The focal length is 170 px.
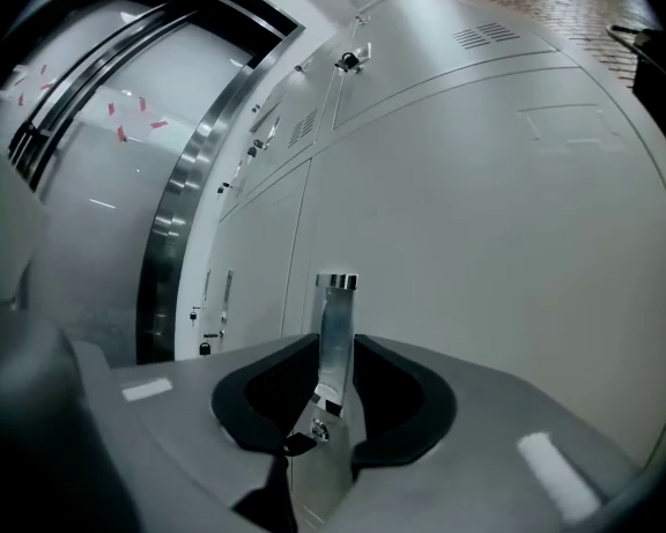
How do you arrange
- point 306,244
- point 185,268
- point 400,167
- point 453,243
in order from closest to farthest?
point 453,243, point 400,167, point 306,244, point 185,268

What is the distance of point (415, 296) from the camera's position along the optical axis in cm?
9.4

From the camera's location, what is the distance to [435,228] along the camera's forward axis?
0.09 m

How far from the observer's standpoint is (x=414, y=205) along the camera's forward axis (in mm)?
103

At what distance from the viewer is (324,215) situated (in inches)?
6.52

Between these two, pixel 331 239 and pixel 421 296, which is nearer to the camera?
pixel 421 296

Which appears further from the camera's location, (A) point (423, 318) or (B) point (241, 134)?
(B) point (241, 134)

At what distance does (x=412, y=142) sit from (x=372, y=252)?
3.63 inches

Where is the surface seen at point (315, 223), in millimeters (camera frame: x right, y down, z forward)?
(-18, -43, 173)

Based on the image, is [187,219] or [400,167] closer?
[400,167]

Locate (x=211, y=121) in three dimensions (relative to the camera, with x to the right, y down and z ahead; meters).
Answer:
(-0.646, -0.737, 0.633)

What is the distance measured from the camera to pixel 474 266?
0.243 feet

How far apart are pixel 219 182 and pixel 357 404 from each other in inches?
34.57

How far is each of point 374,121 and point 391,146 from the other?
4.9cm

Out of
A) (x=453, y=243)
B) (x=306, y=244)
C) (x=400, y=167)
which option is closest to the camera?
(x=453, y=243)

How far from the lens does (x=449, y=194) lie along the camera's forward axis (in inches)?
3.44

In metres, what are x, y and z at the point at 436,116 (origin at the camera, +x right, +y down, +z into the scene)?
(0.080, -0.116, 0.095)

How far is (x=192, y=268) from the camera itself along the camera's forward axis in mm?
596

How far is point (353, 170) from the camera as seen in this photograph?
14.9 centimetres

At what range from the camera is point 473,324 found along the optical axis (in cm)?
7.0

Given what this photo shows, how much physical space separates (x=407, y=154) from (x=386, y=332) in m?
0.13

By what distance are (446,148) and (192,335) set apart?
876mm

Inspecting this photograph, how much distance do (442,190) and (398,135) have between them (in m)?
0.07
